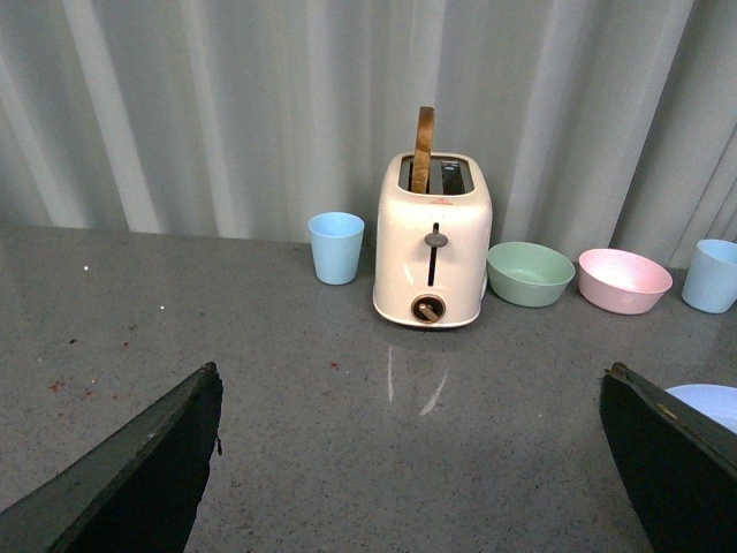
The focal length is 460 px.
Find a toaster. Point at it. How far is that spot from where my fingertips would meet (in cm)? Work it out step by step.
Where the fingertips would meet: pixel (408, 380), depth ≈ 10.2 cm
Toaster: pixel (433, 235), depth ≈ 47.8 cm
Ahead = object depth - fingertip depth = 47.8 - 10.2 = 37.6 cm
Right of the fingertips ≈ 5.9 cm
Down from the fingertips ≈ -7.1 cm
Distance = √(ahead² + right² + down²) = √(37.6² + 5.9² + (-7.1)²) = 38.7 cm
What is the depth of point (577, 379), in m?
0.511
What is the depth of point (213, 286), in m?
0.653
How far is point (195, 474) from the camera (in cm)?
8.6
